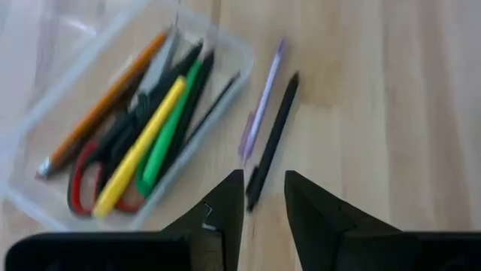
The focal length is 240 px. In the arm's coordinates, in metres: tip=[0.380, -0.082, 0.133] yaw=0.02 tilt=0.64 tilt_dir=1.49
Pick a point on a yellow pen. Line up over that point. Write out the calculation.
Yellow pen: pixel (143, 147)
Spot straight below the gripper: (243, 196)
Error right in the picture ≈ -0.092 m
Error up in the picture ≈ 0.043 m
Picture right, in the arm's axes = (cos(yaw), sin(yaw)) = (cos(0.02), sin(0.02)) = (1.000, 0.020)
Picture up, in the arm's axes = (-sin(yaw), cos(yaw)) = (-0.020, 1.000)
Move = error right * picture right + error up * picture up = -0.092 * (1.000, 0.020) + 0.043 * (-0.020, 1.000) = (-0.093, 0.041) m
Target = tip + move = (0.380, -0.082) + (-0.093, 0.041) = (0.287, -0.041) m
Distance to move = sqrt((-0.093)^2 + 0.041^2) = 0.102 m
Lined up to begin with (within 0.02 m)? 0.102 >= 0.02, so no
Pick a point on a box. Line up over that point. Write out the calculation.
Box: pixel (45, 129)
Spot straight below the gripper: (243, 196)
Error right in the picture ≈ -0.197 m
Error up in the picture ≈ 0.065 m
Picture right, in the arm's axes = (cos(yaw), sin(yaw)) = (cos(0.02), sin(0.02)) = (1.000, 0.020)
Picture up, in the arm's axes = (-sin(yaw), cos(yaw)) = (-0.020, 1.000)
Move = error right * picture right + error up * picture up = -0.197 * (1.000, 0.020) + 0.065 * (-0.020, 1.000) = (-0.198, 0.061) m
Target = tip + move = (0.380, -0.082) + (-0.198, 0.061) = (0.182, -0.021) m
Distance to move = sqrt((-0.198)^2 + 0.061^2) = 0.207 m
Lined up to begin with (within 0.02 m)? 0.207 >= 0.02, so no
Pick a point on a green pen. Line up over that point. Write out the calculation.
Green pen: pixel (173, 123)
Spot straight below the gripper: (243, 196)
Error right in the picture ≈ -0.068 m
Error up in the picture ≈ 0.067 m
Picture right, in the arm's axes = (cos(yaw), sin(yaw)) = (cos(0.02), sin(0.02)) = (1.000, 0.020)
Picture up, in the arm's axes = (-sin(yaw), cos(yaw)) = (-0.020, 1.000)
Move = error right * picture right + error up * picture up = -0.068 * (1.000, 0.020) + 0.067 * (-0.020, 1.000) = (-0.069, 0.066) m
Target = tip + move = (0.380, -0.082) + (-0.069, 0.066) = (0.311, -0.016) m
Distance to move = sqrt((-0.069)^2 + 0.066^2) = 0.095 m
Lined up to begin with (within 0.02 m)? 0.095 >= 0.02, so no
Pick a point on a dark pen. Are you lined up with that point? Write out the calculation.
Dark pen: pixel (274, 135)
Spot straight below the gripper: (243, 196)
Error right in the picture ≈ 0.030 m
Error up in the picture ≈ 0.058 m
Picture right, in the arm's axes = (cos(yaw), sin(yaw)) = (cos(0.02), sin(0.02)) = (1.000, 0.020)
Picture up, in the arm's axes = (-sin(yaw), cos(yaw)) = (-0.020, 1.000)
Move = error right * picture right + error up * picture up = 0.030 * (1.000, 0.020) + 0.058 * (-0.020, 1.000) = (0.029, 0.059) m
Target = tip + move = (0.380, -0.082) + (0.029, 0.059) = (0.409, -0.023) m
Distance to move = sqrt(0.029^2 + 0.059^2) = 0.066 m
Lined up (within 0.02 m)? 0.066 >= 0.02, so no
